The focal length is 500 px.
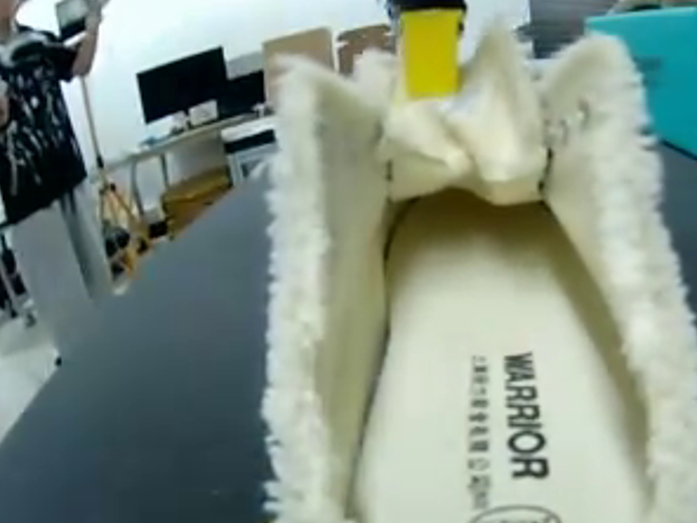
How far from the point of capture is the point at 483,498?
0.085m

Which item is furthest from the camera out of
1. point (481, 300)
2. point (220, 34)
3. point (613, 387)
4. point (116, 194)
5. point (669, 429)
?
point (220, 34)

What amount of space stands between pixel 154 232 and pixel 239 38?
4.602ft

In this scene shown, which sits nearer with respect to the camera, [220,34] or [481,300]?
[481,300]

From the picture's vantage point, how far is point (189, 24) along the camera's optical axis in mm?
3169

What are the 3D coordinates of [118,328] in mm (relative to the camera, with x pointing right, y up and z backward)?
(-146, -34, -283)

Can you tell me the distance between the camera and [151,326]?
27.2 cm

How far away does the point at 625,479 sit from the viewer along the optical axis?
0.078 m

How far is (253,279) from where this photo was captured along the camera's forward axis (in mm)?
293

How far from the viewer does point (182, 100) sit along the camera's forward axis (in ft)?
9.792

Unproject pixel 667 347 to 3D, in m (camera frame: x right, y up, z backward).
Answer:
(0.051, -0.013, -0.066)

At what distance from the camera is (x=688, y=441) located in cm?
5.5

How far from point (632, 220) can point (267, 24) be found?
11.582 feet

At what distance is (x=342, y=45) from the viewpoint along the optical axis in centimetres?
180.7

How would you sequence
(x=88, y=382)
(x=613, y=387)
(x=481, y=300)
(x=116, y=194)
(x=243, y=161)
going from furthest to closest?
(x=116, y=194) > (x=243, y=161) > (x=88, y=382) > (x=481, y=300) > (x=613, y=387)

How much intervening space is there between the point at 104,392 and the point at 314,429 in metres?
0.183

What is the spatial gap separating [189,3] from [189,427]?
12.179 ft

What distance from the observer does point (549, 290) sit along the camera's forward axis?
0.435ft

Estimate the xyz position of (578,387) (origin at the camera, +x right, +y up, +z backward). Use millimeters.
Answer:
(53, -29, -104)

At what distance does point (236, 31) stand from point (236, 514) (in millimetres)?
3567

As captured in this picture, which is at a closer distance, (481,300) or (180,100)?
(481,300)

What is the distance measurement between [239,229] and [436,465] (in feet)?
1.085

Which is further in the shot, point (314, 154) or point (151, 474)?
point (151, 474)
